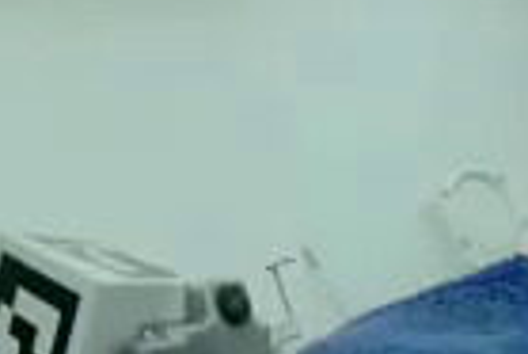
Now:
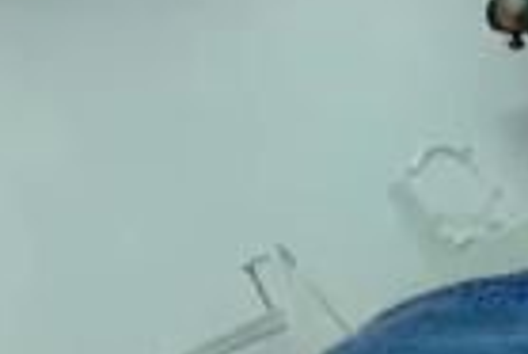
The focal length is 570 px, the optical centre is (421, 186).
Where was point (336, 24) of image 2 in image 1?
[386, 38]
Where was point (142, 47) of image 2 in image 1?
[193, 40]
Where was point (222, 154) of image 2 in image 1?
[259, 154]
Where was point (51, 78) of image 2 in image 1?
[101, 59]
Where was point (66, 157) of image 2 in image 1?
[107, 139]
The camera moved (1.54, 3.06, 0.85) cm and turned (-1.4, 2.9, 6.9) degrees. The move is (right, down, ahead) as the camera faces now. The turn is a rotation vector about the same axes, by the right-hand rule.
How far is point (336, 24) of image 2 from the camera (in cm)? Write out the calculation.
Same point in image 1: (386, 38)
Lens distortion: small
With the camera's turn undone = (386, 38) rotated by (1.4, -2.9, -6.9) degrees = (338, 29)
Disparity in y = 29 - 24 = 5 px, too small to triangulate
Depth ≈ 267.1 cm
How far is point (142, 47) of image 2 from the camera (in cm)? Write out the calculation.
Same point in image 1: (193, 40)
Lens distortion: too large to triangulate
Depth ≈ 221.4 cm
